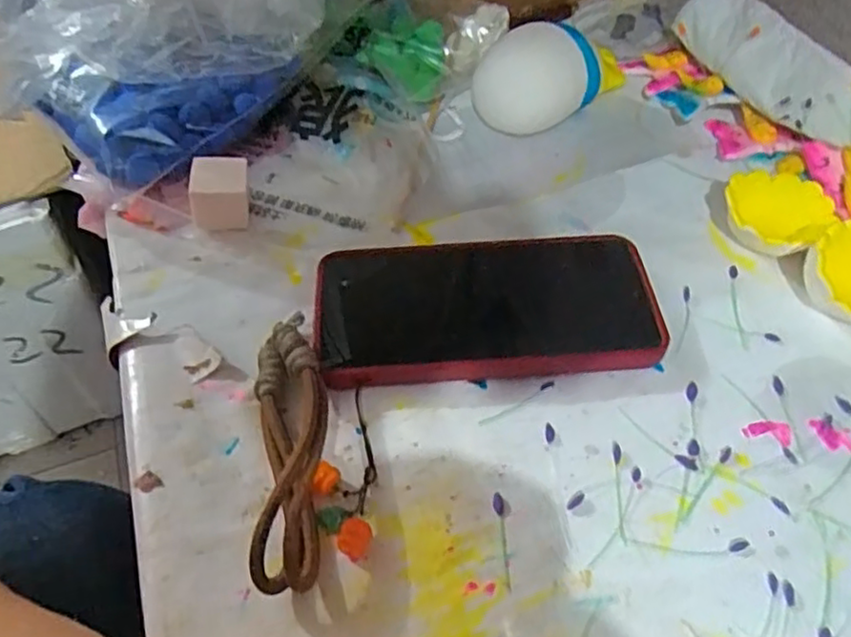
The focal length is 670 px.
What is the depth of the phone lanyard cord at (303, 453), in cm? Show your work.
Endpoints: (302, 314), (293, 591)
Real size ≈ 11.6 cm
Size in pixels = √((302 − 293)² + (591 − 314)²) = 277 px
Depth = focal length × real size / size in pixels = 670 × 11.6 / 277 = 28.1 cm
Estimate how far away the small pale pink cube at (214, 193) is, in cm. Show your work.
Endpoints: (218, 156), (218, 231)
Real size ≈ 4.3 cm
Size in pixels = 231 − 156 = 75 px
Depth = focal length × real size / size in pixels = 670 × 4.3 / 75 = 38.4 cm
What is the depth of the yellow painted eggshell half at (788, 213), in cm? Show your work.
Endpoints: (727, 218), (839, 218)
Real size ≈ 6.1 cm
Size in pixels = 839 − 727 = 112 px
Depth = focal length × real size / size in pixels = 670 × 6.1 / 112 = 36.5 cm
